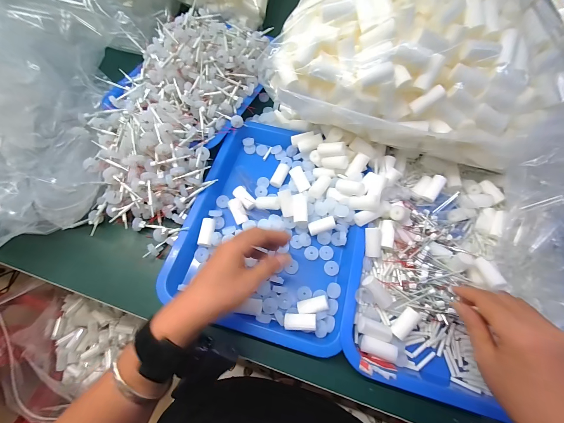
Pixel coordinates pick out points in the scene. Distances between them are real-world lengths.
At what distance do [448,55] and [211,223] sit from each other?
0.387 meters

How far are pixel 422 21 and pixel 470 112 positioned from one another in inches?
4.92

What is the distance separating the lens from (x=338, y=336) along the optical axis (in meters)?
0.310

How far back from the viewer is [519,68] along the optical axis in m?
0.295

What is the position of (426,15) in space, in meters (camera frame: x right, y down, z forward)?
(0.171, -0.232, 0.295)

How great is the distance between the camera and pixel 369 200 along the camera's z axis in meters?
0.354

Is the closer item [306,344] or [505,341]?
[505,341]

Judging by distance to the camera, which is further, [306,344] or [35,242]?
[35,242]

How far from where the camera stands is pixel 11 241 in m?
0.345

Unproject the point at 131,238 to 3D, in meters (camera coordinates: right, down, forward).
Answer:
(-0.240, 0.042, 0.399)

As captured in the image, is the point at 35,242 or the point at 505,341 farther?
the point at 35,242

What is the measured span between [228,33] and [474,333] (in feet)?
1.905

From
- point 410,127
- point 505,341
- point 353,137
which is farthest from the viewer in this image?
point 353,137

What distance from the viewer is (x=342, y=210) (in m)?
0.377

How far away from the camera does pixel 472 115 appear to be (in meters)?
0.320

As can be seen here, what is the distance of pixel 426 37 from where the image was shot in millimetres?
289

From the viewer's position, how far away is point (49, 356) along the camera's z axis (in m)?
0.629

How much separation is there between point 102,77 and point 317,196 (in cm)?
48.2

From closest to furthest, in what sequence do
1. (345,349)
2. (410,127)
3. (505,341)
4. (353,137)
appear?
(505,341) < (345,349) < (410,127) < (353,137)

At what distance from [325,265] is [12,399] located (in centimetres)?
62.9

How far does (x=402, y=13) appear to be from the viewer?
289 mm

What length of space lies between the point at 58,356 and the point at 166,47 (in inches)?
29.58

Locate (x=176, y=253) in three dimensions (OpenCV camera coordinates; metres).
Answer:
(-0.150, 0.059, 0.353)
